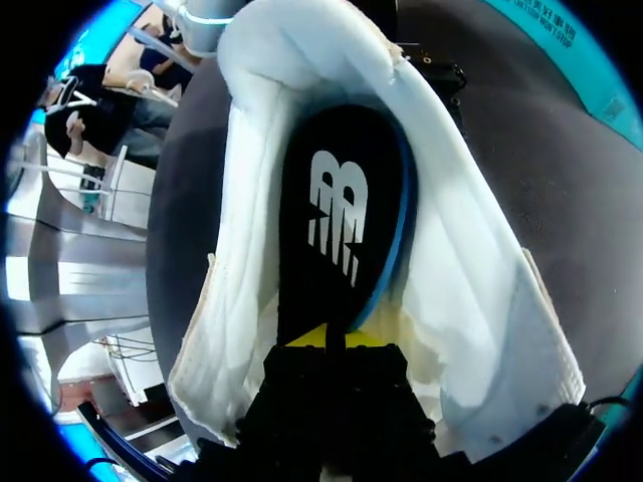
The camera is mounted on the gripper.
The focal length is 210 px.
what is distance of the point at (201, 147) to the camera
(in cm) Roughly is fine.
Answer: About 20 cm.
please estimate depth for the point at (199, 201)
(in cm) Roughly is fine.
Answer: 19 cm from the camera.
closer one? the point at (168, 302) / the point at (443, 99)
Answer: The point at (443, 99) is in front.
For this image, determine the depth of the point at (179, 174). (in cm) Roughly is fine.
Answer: Close to 21 cm.
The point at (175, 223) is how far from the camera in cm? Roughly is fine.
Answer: It's about 20 cm away.
